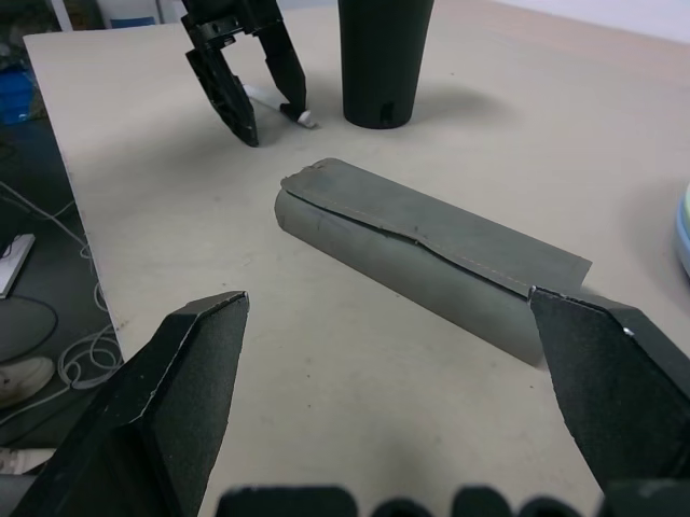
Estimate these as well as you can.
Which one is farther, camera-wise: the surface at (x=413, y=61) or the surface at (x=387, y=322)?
It's the surface at (x=413, y=61).

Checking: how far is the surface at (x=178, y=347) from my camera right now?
70 millimetres.

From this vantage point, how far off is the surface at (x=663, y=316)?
Roughly 200 millimetres.

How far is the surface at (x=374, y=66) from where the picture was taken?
Roughly 316 millimetres from the viewpoint.

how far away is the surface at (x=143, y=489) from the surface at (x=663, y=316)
I get 230 millimetres.

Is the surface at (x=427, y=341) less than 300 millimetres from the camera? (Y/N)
Y

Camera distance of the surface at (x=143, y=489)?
61 millimetres, roughly.

